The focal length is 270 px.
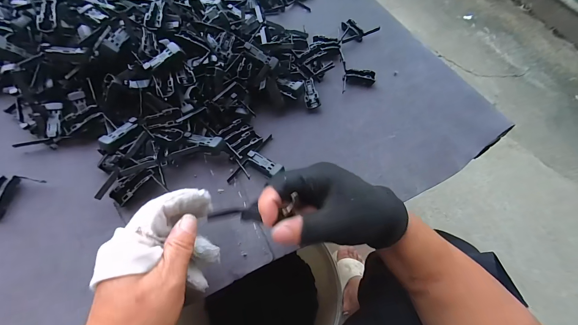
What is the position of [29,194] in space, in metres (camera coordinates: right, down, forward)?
(-0.285, 0.035, 0.295)

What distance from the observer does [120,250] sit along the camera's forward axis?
191 mm

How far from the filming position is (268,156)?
34.5 centimetres

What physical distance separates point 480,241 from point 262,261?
2.867 ft

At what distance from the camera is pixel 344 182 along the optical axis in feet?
0.73

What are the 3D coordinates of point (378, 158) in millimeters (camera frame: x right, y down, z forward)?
(119, -6, 356)

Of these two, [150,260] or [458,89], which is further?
[458,89]

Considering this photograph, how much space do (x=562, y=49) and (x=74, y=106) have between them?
216.8 centimetres

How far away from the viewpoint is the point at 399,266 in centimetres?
26.3

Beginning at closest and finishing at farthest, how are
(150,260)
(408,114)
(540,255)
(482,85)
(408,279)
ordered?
1. (150,260)
2. (408,279)
3. (408,114)
4. (540,255)
5. (482,85)

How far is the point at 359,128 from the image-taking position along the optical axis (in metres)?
0.38

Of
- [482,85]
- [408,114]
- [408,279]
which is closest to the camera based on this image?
[408,279]

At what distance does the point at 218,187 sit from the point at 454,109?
0.37m

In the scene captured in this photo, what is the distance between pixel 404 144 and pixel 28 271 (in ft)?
1.47

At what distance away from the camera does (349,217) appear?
210 mm

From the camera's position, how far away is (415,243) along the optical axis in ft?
0.79

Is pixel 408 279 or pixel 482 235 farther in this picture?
pixel 482 235

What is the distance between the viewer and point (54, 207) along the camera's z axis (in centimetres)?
29.0

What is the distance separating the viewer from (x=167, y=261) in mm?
197

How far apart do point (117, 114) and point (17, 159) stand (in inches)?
4.60

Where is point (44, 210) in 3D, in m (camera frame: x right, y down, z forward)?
(-0.262, 0.052, 0.288)

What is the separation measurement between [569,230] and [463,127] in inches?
34.76

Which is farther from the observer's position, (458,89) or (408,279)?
(458,89)
